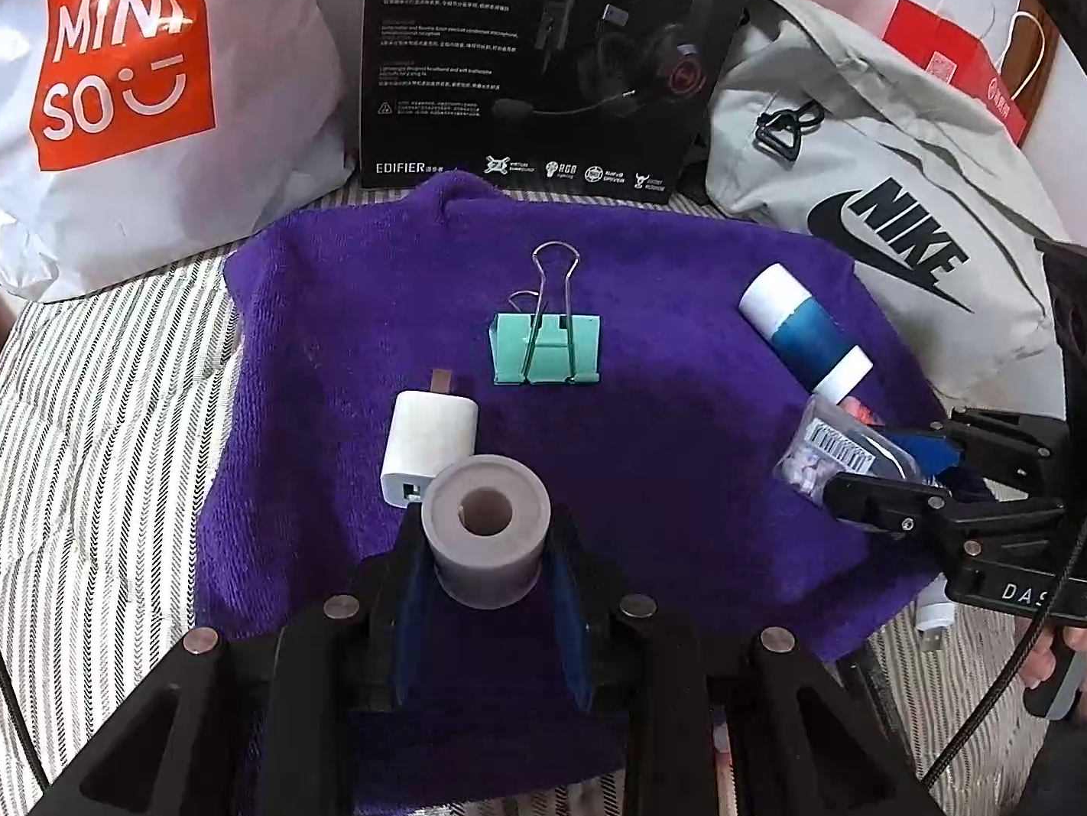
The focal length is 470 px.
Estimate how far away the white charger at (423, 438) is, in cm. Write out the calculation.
Real size ≈ 2.5 cm
Endpoints: (389, 432), (474, 449)
Apparent size = √((474 - 389)² + (449 - 432)²) = 87 px
Depth = focal length × real size / apparent size = 470 × 2.5 / 87 = 13.5 cm
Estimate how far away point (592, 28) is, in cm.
18.6
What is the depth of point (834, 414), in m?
0.148
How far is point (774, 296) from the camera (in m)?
0.199
